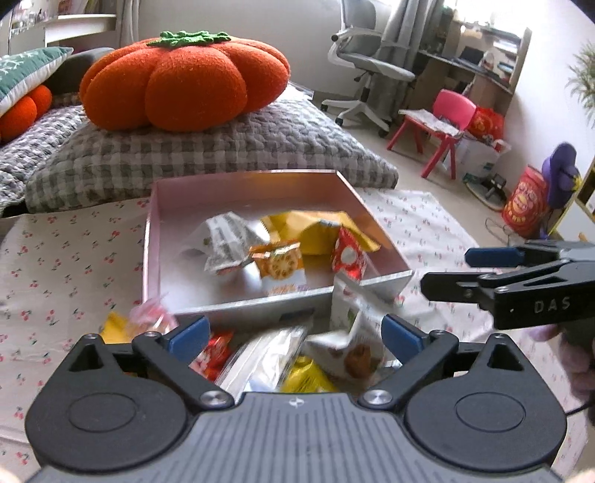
which is deeper pixel x=169, y=55 or pixel x=94, y=60 Answer: pixel x=94, y=60
Pixel x=399, y=221 and pixel x=483, y=93: which of them is farther from the lens? Answer: pixel x=483, y=93
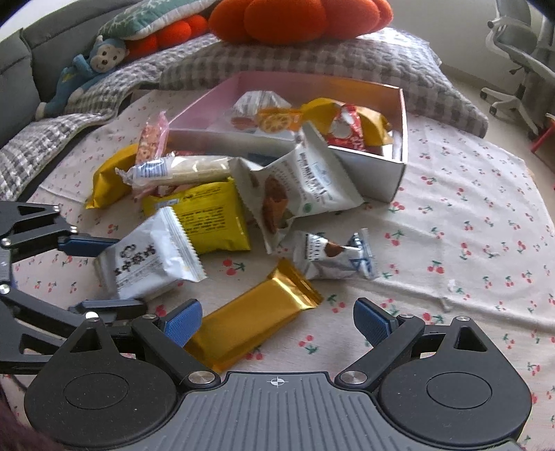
which is deeper pixel x=412, y=50 or pixel x=273, y=308 Answer: pixel x=412, y=50
Pixel x=139, y=193 and pixel x=333, y=85: which of them is farther from the lens? Answer: pixel x=333, y=85
